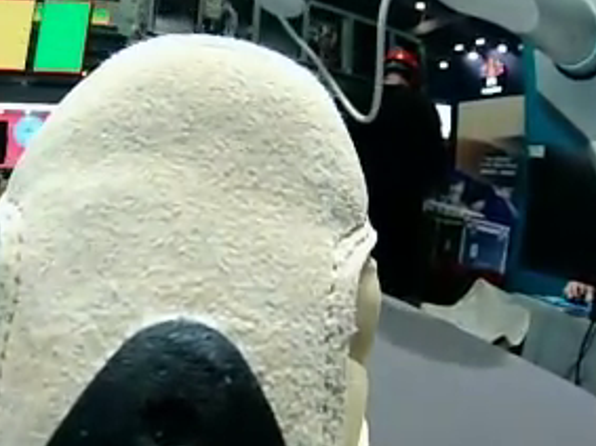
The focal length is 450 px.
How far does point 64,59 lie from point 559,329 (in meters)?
5.312

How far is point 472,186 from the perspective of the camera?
516.0 centimetres

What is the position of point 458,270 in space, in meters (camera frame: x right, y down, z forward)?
(1.725, 0.434, 4.532)

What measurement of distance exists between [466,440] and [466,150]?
18.348 feet

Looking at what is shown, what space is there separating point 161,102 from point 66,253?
0.022m

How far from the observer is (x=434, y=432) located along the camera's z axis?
0.206m

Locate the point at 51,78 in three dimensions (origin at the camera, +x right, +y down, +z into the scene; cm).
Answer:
(-276.1, -182.9, 452.0)

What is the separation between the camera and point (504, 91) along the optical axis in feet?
16.140

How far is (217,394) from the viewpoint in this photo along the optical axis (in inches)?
1.80

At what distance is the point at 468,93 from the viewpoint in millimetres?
5353

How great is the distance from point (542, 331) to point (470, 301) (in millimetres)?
1126

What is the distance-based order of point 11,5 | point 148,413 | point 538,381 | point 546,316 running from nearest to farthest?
1. point 148,413
2. point 538,381
3. point 546,316
4. point 11,5

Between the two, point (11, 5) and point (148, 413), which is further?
point (11, 5)

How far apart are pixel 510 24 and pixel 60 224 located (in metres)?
0.588

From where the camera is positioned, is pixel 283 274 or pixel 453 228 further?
pixel 453 228

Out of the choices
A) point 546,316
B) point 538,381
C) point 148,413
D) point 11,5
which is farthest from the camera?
point 11,5

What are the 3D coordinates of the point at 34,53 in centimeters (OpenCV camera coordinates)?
(-289.3, -213.8, 432.3)

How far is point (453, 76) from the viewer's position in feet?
18.148

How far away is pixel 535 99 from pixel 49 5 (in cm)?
515.7

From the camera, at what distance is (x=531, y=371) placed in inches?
13.53

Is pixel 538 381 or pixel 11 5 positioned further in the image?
pixel 11 5

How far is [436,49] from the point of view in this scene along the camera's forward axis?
5.595 m

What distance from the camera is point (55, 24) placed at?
438.9cm
